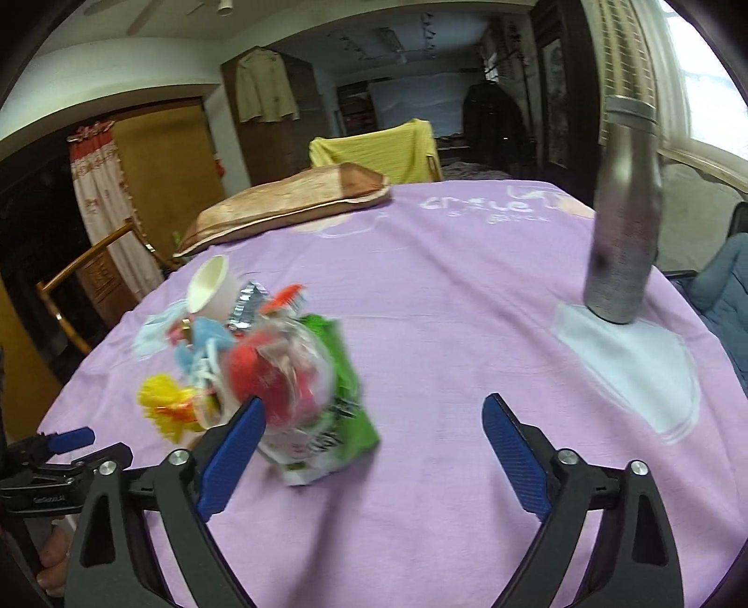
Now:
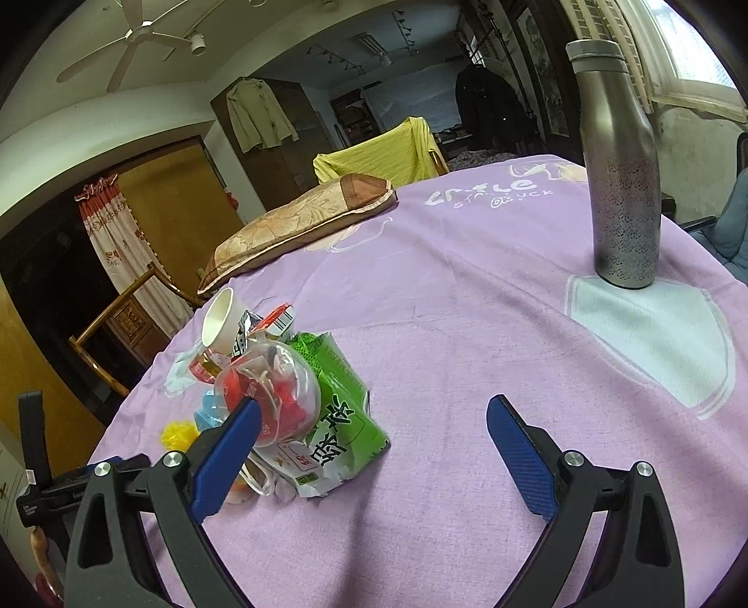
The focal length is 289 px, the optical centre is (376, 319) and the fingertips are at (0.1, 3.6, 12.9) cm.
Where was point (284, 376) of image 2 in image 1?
[305, 365]
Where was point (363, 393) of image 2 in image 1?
[359, 384]
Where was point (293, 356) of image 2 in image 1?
[313, 343]
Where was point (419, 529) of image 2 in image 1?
[414, 521]
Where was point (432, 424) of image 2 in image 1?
[427, 421]
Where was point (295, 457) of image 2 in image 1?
[290, 445]
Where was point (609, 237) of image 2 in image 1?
[603, 274]
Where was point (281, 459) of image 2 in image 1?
[274, 445]
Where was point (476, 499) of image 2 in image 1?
[470, 495]
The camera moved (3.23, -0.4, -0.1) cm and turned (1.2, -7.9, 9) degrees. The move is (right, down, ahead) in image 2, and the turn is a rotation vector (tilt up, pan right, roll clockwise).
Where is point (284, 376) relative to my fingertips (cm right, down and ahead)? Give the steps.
Match in image 1: (305, 365)
Lens distortion: small
Without the rotation = (305, 365) rotated by (-1.2, 7.9, -9) degrees = (354, 377)
Shift in x = 354 - 284 = 70 px
Pixels from centre = 354 - 376 = -22 px
Depth = (focal length * move right - pixels from centre * move ahead) / shift = (289 * 3.23 - (-22) * (-0.1)) / 70 = (933.47 - 2.2) / 70 = 931.27 / 70 = 13.3 cm
Right of the camera ≈ -4.4 cm
Down from the camera ≈ 2.8 cm
From the fingertips = (right, down, depth) - fingertips = (-4.4, 2.8, 13.3) - (0.1, 3.6, 12.9) = (-4.5, -0.8, 0.4) cm
Between the fingers? maybe
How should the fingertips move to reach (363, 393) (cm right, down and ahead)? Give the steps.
Match in image 1: (359, 384)
Lens distortion: small
Without the rotation = (359, 384) rotated by (-1.2, 7.9, -9) degrees = (410, 389)
Shift in x = 410 - 363 = 47 px
Pixels from centre = 410 - 376 = 34 px
Depth = (focal length * move right - pixels from centre * move ahead) / shift = (289 * 3.23 - 34 * (-0.1)) / 47 = (933.47 - (-3.4)) / 47 = 936.87 / 47 = 19.9 cm
Right of the camera = (x - centre x) * depth / focal length = (363 - 376) * 19.9 / 289 = -0.9 cm
Down from the camera = (y - centre y) * depth / focal length = (393 - 319) * 19.9 / 289 = 5.1 cm
From the fingertips = (right, down, depth) - fingertips = (-0.9, 5.1, 19.9) - (0.1, 3.6, 12.9) = (-1.0, 1.5, 7.0) cm
Between the fingers? no
